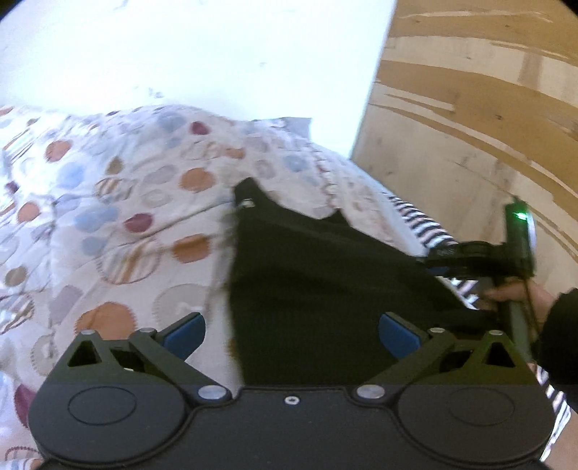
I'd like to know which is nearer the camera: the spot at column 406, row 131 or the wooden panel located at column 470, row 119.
Looks like the wooden panel located at column 470, row 119.
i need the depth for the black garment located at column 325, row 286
Close to 11.8 in.
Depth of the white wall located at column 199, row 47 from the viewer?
37.2 in.
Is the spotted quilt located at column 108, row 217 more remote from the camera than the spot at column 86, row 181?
No
